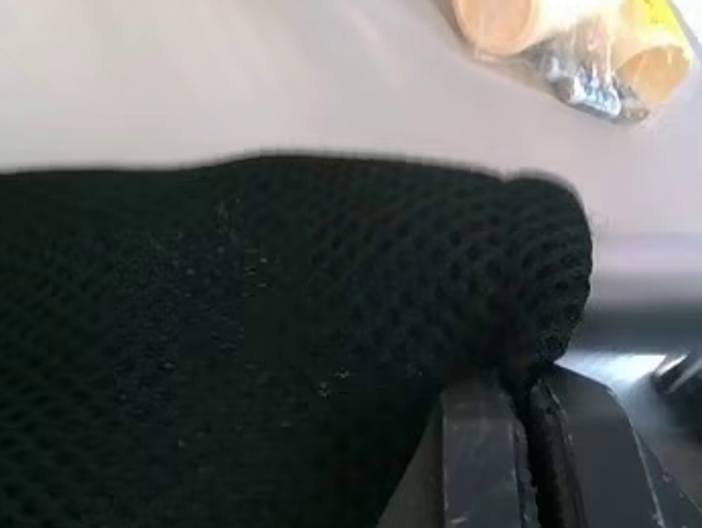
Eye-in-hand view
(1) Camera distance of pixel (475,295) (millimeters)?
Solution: 99mm or so.
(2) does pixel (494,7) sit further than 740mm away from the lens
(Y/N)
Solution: N
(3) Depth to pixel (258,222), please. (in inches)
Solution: Around 5.0in.
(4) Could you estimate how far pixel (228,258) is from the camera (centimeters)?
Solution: Estimated at 12.6cm.
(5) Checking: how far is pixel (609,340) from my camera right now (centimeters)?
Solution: It's 9.9cm away.
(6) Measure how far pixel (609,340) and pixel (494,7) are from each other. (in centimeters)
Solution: It comes to 32.2cm.
